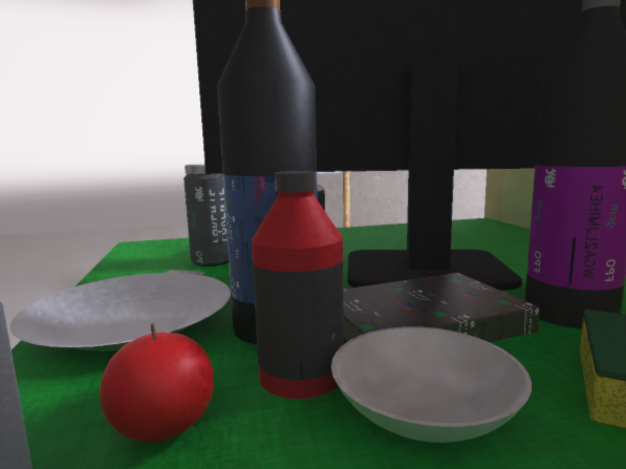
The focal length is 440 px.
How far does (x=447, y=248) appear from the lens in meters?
0.580

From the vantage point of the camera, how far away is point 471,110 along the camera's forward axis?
1.858ft

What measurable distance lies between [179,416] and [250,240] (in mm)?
163

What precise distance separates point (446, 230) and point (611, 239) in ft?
0.669

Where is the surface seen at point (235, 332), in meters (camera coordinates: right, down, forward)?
(-0.075, 0.094, 0.423)

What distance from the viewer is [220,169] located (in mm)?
612

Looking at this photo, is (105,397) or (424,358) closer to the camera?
(105,397)

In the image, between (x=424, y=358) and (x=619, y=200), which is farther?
(x=619, y=200)

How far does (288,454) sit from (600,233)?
1.102 feet

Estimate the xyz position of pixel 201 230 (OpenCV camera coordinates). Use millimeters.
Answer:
(-165, -6, 652)

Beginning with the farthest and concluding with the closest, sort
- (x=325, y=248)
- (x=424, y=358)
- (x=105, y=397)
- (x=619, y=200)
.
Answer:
(x=619, y=200)
(x=424, y=358)
(x=325, y=248)
(x=105, y=397)

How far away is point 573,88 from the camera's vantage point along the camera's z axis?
1.263ft

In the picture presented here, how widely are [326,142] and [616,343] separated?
40.2 centimetres

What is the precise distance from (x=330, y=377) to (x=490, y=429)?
118mm

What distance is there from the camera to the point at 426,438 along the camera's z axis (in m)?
0.244

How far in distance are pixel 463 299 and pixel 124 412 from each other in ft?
1.044

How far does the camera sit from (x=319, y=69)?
57.3 cm

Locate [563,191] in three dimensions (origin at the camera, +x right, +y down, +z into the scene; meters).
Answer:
(0.234, -0.040, 0.404)

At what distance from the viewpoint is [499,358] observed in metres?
0.309

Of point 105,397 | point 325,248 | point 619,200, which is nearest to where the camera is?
point 105,397

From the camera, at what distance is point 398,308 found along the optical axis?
414 millimetres

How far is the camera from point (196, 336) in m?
0.427

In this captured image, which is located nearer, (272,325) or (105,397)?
(105,397)
